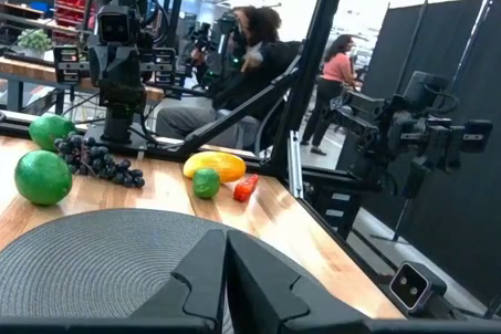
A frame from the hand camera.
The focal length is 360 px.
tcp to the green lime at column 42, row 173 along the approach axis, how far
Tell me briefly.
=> Roughly 13.5 in.
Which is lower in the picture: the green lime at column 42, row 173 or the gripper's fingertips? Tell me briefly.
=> The gripper's fingertips are lower in the picture.
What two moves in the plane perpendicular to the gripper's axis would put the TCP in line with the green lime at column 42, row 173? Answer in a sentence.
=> You'd move 8.4 in left and 3.4 in down.
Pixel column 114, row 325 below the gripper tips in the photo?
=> Yes.
